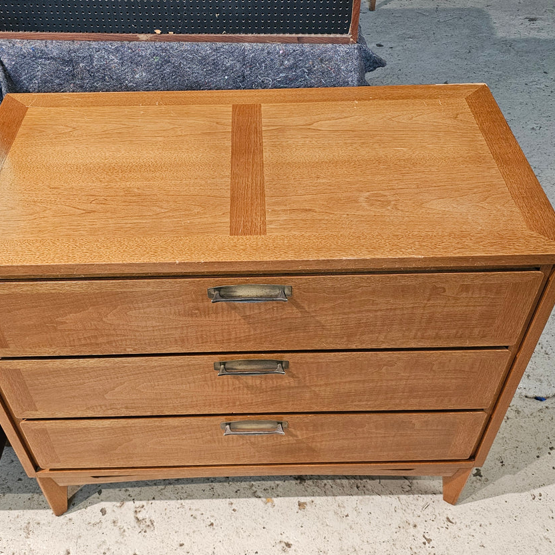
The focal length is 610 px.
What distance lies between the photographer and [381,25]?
309cm

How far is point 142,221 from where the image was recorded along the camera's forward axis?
3.19 ft

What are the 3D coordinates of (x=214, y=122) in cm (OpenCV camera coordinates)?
(-12, -30, 117)

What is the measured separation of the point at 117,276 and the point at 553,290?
2.25 feet

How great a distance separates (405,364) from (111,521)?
78 cm

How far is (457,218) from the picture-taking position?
993 millimetres

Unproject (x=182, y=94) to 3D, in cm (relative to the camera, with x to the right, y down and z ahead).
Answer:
(-19, -37, 124)

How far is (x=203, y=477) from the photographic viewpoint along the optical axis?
1.49 m

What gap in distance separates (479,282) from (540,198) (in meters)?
0.19

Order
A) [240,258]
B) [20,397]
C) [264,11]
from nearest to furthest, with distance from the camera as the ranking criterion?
1. [240,258]
2. [20,397]
3. [264,11]

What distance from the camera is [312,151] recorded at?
43.8 inches

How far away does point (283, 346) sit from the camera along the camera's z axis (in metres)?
1.07

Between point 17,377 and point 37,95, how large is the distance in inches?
22.3

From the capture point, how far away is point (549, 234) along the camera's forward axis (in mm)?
963

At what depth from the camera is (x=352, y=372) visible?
1118 millimetres

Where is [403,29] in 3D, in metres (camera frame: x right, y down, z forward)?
(0.62, -1.22, 3.05)

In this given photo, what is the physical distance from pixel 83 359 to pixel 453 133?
79cm

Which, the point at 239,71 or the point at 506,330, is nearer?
the point at 506,330

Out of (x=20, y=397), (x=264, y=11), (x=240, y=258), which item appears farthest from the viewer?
(x=264, y=11)

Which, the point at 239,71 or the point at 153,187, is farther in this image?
the point at 239,71

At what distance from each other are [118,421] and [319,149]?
25.2 inches

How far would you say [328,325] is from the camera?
1.03 m

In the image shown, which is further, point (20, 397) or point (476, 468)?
point (476, 468)
